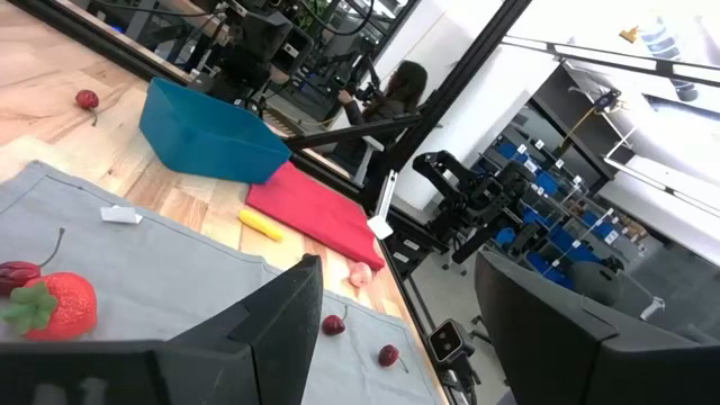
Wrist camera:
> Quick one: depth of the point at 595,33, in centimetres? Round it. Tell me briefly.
Relative to the camera, the point at 595,33 sits at a depth of 319 cm.
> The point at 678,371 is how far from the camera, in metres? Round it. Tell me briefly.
The distance between the lens and the point at 678,371 is 0.04 m.
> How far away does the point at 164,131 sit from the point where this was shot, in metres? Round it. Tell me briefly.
Measured from the camera, the point at 164,131 is 0.45 m away.
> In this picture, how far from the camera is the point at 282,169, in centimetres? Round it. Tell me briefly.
The point at 282,169 sits 68 cm from the camera.
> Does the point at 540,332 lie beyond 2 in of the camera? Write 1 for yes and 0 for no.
1
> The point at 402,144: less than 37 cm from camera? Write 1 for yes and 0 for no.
0
